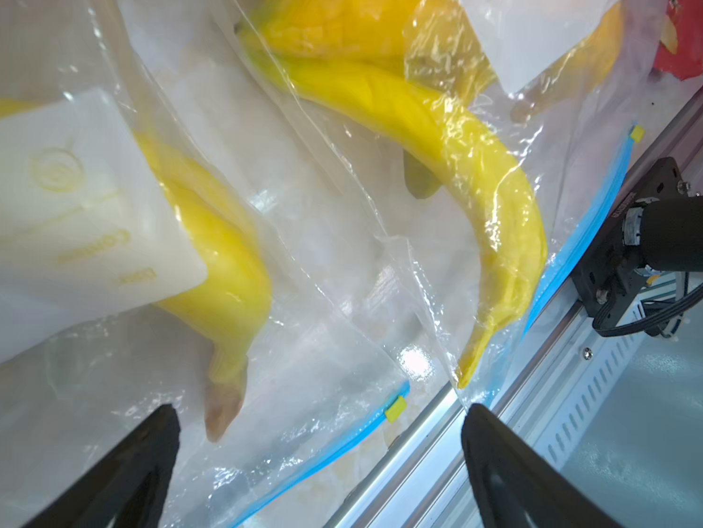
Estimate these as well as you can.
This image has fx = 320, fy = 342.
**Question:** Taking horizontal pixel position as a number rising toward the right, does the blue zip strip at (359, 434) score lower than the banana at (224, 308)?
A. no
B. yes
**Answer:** A

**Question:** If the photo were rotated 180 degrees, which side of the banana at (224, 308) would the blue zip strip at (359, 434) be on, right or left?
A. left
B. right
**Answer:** A

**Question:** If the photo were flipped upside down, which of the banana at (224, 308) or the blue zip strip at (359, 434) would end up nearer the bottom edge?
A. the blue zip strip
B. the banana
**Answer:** B

